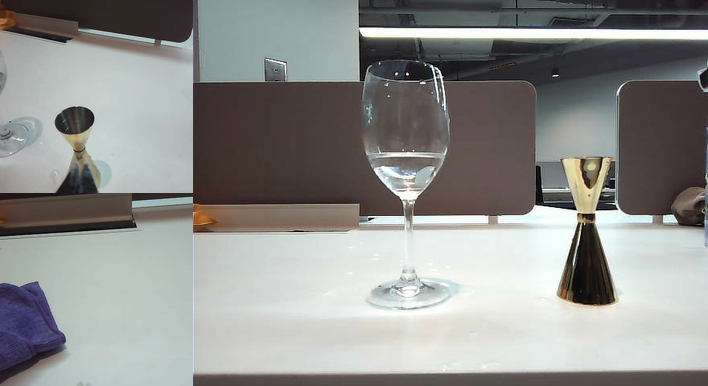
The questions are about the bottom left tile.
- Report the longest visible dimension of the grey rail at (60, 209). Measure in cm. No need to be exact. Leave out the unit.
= 32
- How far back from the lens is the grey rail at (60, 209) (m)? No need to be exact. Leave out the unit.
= 0.58
